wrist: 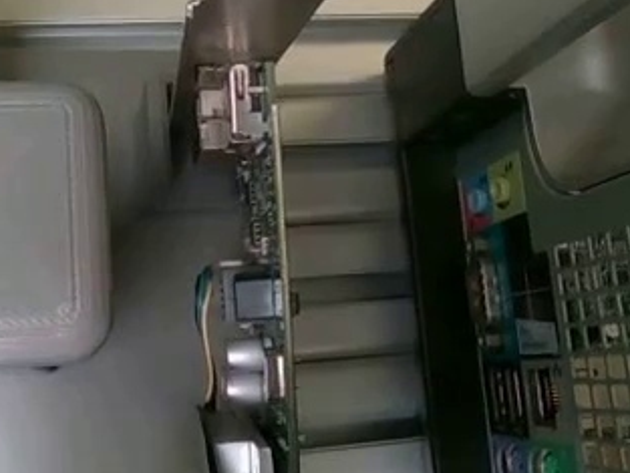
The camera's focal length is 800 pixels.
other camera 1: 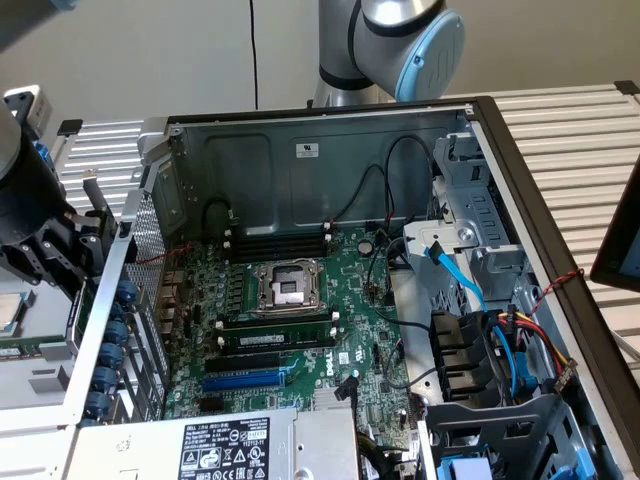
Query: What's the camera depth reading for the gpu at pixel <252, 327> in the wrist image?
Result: 0.143 meters.
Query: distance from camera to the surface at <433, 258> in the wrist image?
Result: 0.227 meters.
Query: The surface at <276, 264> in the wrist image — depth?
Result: 0.138 meters.
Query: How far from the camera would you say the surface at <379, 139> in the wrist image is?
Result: 0.242 meters.
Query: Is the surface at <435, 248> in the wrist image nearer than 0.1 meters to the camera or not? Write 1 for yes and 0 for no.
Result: 0
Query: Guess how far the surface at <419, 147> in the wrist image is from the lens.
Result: 0.229 meters.
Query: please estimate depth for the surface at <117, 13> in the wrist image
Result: 0.230 meters.
